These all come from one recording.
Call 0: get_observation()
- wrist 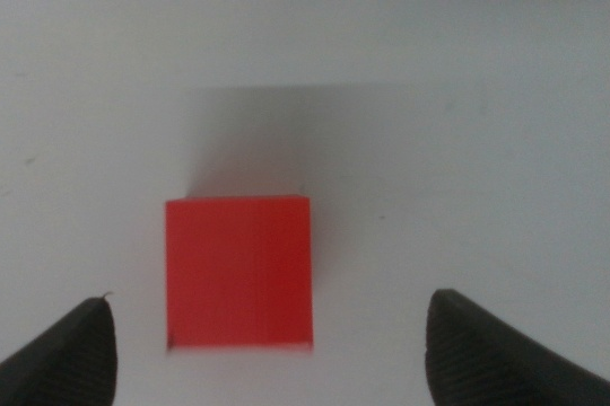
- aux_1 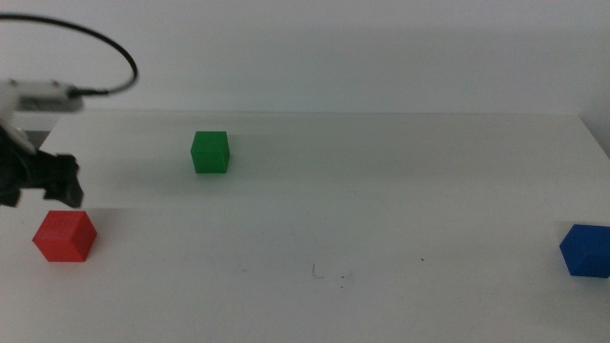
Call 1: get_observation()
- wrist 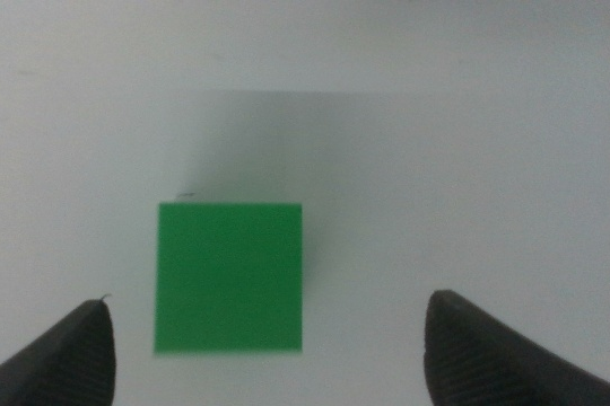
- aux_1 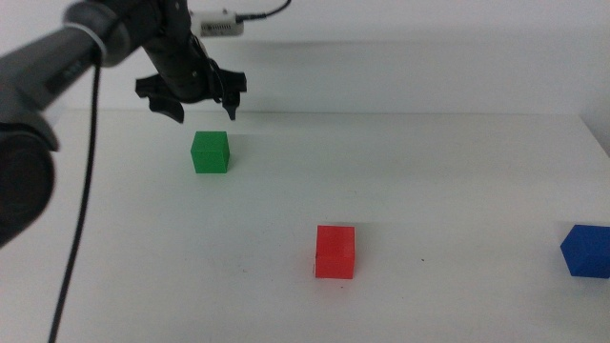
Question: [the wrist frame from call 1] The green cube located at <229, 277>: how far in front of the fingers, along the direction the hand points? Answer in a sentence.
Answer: Along the tool axis, the green cube located at <229, 277> sits beyond the tool tip by 5.1 centimetres.

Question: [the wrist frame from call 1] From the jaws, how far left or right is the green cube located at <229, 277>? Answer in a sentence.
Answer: Lining my fingers up with the green cube located at <229, 277> takes a sideways move of 1.2 centimetres left.

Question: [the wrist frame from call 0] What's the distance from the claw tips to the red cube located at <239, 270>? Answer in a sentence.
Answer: The separation between the fingertips and the red cube located at <239, 270> measures 6.1 centimetres.

